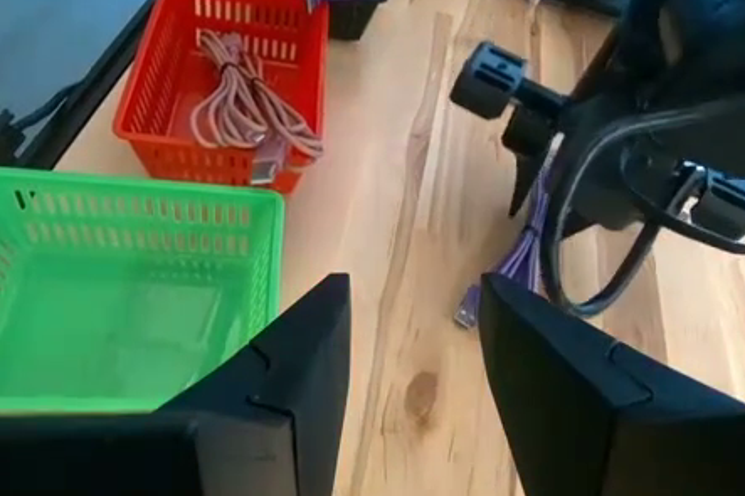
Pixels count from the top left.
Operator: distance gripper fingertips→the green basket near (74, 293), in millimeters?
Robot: 254 millimeters
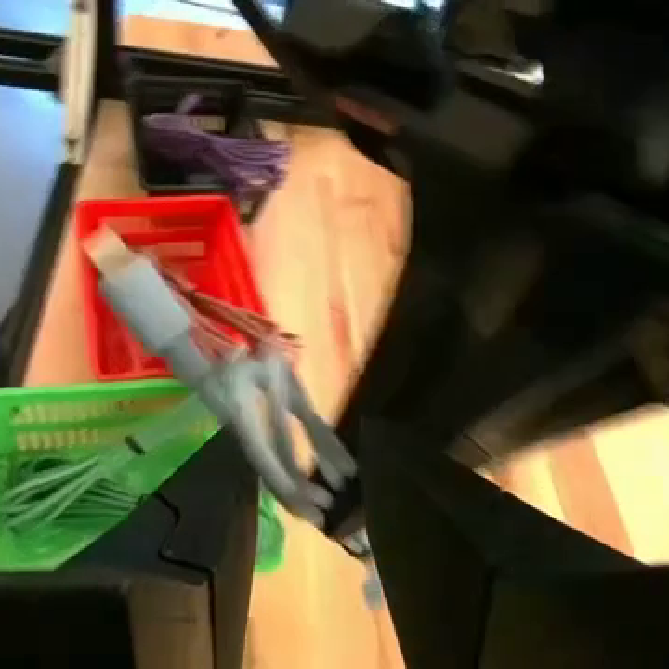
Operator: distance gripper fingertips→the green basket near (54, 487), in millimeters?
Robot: 265 millimeters
